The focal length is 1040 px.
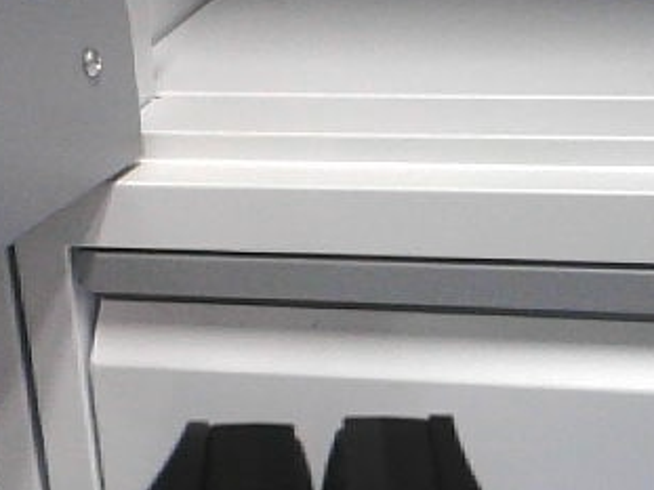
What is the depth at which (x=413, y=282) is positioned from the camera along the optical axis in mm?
341

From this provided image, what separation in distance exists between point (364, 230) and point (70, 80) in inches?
4.03

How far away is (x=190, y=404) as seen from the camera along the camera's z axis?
36.7cm

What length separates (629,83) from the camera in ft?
1.355

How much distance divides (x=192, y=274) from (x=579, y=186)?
13.1 cm

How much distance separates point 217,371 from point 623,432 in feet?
0.452

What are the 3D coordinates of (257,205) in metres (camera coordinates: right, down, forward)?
(-0.022, -0.013, 0.336)

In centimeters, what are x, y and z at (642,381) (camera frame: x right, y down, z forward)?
(10.2, 4.4, 33.9)

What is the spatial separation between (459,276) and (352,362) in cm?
4.9

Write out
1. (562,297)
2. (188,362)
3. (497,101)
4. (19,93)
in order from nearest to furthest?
1. (19,93)
2. (562,297)
3. (188,362)
4. (497,101)

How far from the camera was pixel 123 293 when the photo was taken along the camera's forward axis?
1.196 feet

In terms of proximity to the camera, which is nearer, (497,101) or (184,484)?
(184,484)

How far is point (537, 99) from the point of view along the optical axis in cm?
39.5

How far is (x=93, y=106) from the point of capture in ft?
1.042

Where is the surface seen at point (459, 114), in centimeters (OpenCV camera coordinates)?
(4.9, -4.8, 38.1)

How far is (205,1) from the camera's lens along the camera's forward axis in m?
0.605

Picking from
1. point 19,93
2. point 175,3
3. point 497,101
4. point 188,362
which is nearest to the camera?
point 19,93

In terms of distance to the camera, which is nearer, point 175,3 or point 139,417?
point 139,417

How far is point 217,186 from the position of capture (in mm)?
335

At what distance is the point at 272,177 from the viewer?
33.8 cm

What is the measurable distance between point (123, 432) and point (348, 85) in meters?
0.164

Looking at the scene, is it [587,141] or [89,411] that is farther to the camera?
[89,411]

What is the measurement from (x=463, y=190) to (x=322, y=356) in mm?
79
